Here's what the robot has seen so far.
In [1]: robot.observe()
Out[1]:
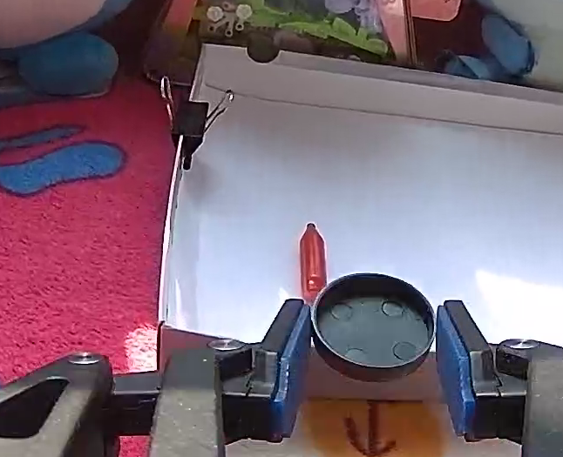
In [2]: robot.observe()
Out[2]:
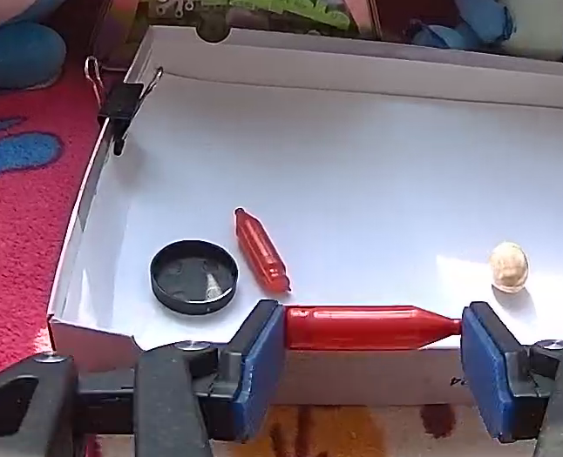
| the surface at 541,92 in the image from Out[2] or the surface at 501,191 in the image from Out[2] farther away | surface at 541,92 in the image from Out[2] |
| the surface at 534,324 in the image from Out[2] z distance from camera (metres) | 0.255 |
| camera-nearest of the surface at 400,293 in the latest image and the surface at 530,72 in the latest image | surface at 400,293 in the latest image |
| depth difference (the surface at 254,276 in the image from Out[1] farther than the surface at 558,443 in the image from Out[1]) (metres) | 0.217 |
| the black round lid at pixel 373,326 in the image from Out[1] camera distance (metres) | 0.165 |
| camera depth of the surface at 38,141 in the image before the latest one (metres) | 0.341 |
